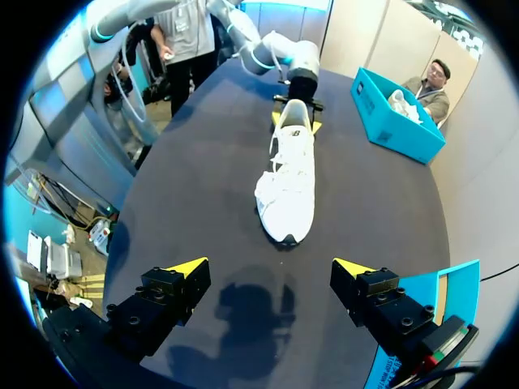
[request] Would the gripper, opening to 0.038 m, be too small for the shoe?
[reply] Yes
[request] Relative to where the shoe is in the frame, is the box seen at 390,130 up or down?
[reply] up
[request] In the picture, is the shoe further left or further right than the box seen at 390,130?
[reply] left
